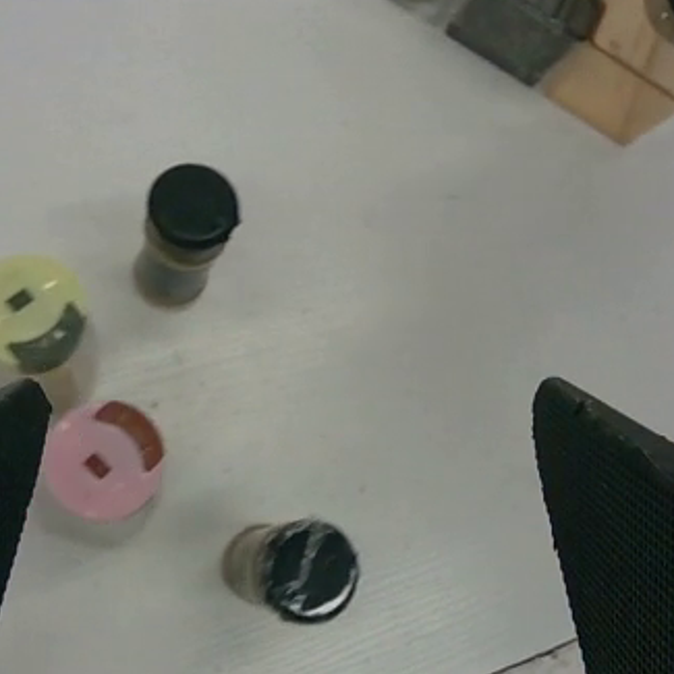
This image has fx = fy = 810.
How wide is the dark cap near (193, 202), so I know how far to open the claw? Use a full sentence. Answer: The true width of the dark cap near (193, 202) is 39 mm.
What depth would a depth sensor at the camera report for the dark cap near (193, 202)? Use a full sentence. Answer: The dark cap near (193, 202) has a depth from the camera of 356 mm.
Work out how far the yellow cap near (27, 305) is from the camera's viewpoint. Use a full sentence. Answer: The range from the camera to the yellow cap near (27, 305) is 321 mm.
